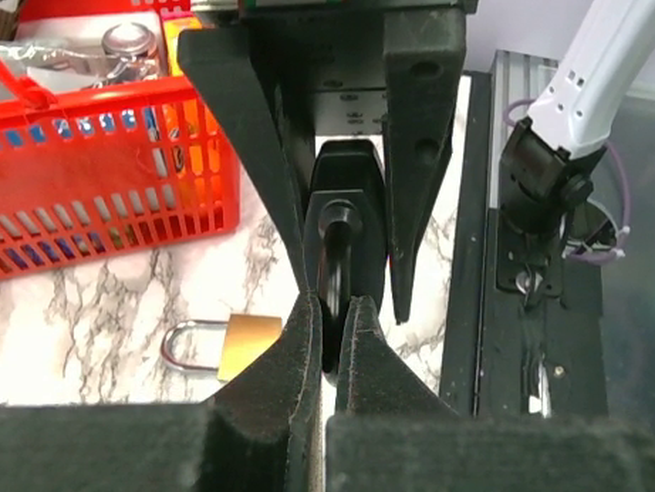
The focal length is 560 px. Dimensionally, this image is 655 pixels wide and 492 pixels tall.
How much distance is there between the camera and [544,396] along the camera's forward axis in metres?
0.512

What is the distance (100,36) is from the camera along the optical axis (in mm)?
620

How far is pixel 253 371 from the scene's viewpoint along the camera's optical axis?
95 millimetres

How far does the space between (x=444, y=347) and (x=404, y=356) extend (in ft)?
0.137

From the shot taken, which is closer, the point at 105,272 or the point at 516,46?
the point at 105,272

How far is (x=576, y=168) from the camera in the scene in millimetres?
505

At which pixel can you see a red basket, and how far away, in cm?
[49, 177], 45.9 cm

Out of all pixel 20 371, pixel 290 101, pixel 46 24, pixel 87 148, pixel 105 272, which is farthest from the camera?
pixel 46 24

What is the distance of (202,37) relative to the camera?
0.152 metres

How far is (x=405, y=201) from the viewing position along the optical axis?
0.612 feet

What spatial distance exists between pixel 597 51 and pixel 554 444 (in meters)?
0.474

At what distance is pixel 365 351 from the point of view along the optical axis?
0.334 ft

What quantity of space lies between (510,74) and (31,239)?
0.636 meters

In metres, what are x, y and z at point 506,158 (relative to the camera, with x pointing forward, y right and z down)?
(0.549, 0.181, -0.088)

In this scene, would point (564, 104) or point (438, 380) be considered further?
point (438, 380)

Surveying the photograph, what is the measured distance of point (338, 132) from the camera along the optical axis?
0.752 feet

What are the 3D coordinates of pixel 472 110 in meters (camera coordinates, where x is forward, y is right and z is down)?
(0.740, 0.197, -0.184)

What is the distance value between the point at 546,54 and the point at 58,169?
2.171 ft

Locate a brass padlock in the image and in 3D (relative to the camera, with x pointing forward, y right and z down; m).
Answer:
(247, 344), at (0.525, -0.073, 0.092)
